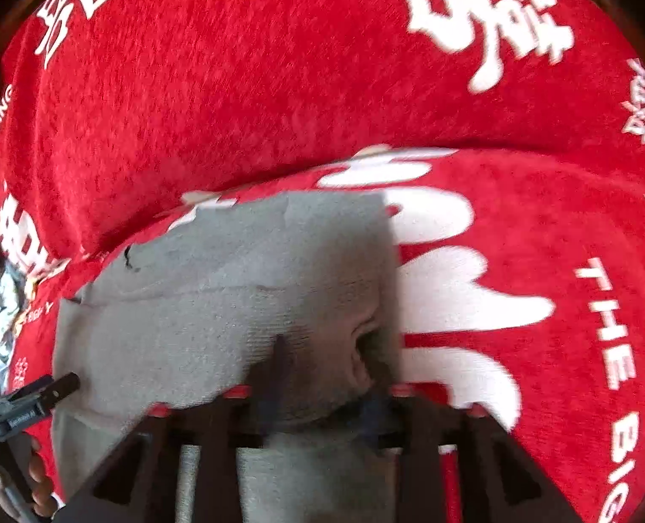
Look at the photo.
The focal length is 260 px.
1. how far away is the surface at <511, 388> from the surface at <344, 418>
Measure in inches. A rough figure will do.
approx. 4 in
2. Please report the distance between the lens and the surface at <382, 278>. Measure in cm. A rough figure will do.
approx. 15 cm
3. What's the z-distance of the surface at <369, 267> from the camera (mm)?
approx. 161 mm
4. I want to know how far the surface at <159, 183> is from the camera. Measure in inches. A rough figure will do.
approx. 9 in
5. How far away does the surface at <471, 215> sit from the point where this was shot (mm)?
approx. 180 mm
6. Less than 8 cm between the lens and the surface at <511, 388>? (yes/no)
no
